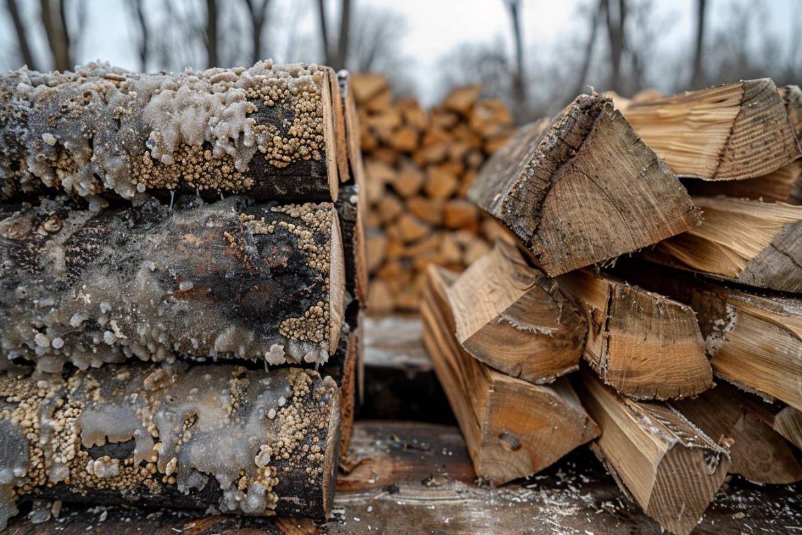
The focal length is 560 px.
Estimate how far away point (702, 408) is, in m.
0.507
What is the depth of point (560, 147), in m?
0.449
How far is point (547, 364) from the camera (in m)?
0.503
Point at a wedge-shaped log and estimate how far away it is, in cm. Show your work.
Location: (583, 189)
Edge pixels: (477, 176), (697, 210)
Span in pixels = sqrt((697 - 477)^2 + (210 - 176)^2) = 223 px
Actual span ≈ 18.0 cm
Depth = focal length * actual span / span in pixels = 560 * 18.0 / 223 = 45.2 cm
